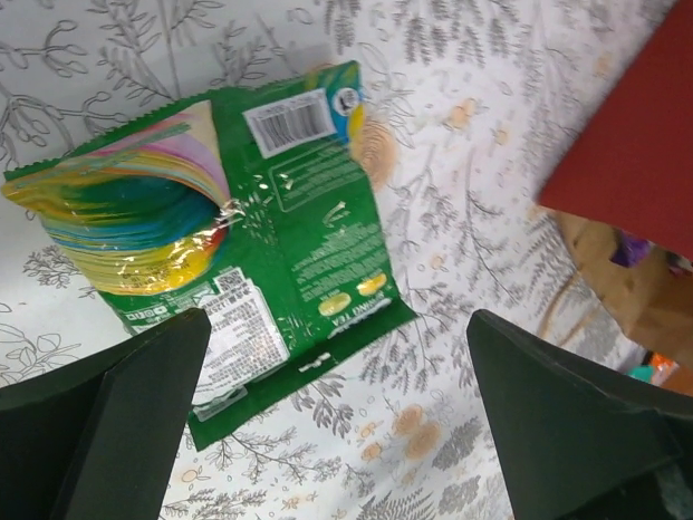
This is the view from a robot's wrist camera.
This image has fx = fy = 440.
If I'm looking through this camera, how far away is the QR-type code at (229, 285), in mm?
185 mm
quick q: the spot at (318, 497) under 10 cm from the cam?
no
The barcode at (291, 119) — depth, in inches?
7 in
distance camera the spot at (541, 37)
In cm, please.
26 cm
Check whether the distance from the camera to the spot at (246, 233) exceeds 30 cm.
no
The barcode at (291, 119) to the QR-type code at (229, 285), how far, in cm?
7 cm
